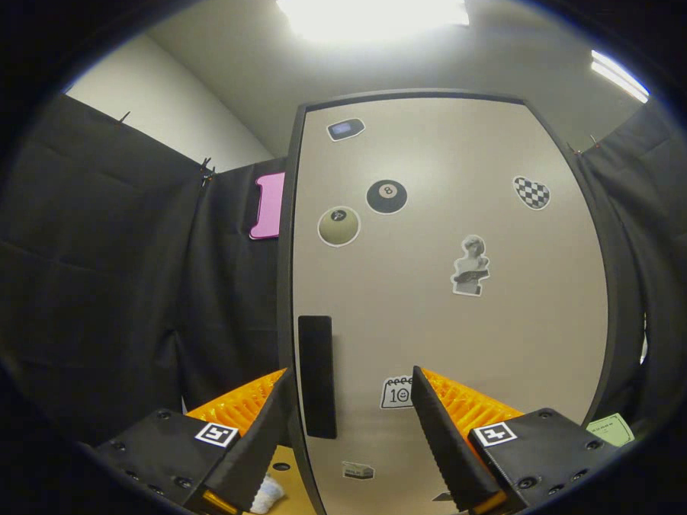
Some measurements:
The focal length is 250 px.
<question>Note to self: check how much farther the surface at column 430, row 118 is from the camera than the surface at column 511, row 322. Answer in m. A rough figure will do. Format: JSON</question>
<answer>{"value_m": 0.09}</answer>
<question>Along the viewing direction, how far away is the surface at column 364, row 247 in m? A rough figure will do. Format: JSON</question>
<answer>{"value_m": 0.23}</answer>
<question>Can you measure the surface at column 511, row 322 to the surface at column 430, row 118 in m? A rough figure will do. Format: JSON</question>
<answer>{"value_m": 0.30}</answer>
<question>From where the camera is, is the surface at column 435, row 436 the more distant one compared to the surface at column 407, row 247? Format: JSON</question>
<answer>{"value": false}</answer>
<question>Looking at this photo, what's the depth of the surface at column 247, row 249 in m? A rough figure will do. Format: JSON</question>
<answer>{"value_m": 0.84}</answer>
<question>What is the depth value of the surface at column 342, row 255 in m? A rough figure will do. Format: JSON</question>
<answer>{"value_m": 0.24}</answer>
